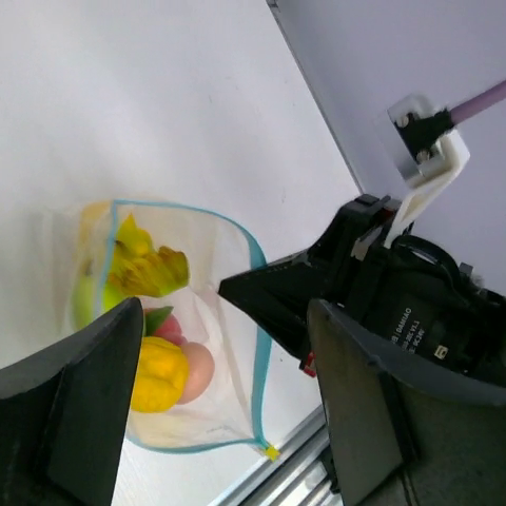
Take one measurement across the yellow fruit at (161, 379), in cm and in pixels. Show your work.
Physical size ≈ 5.7 cm
Opposite edges: (155, 412), (168, 342)
Apparent size = √((168 − 155)² + (412 − 342)²) = 71 px
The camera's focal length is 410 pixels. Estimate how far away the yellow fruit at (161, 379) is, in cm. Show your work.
Depth = focal length × physical size ÷ apparent size = 410 × 5.7 ÷ 71 = 32.9 cm
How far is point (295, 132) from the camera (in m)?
0.703
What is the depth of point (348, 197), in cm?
73.2
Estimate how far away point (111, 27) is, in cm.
56.3
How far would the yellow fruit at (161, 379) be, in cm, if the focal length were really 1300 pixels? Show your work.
Depth = focal length × physical size ÷ apparent size = 1300 × 5.7 ÷ 71 = 104.4 cm
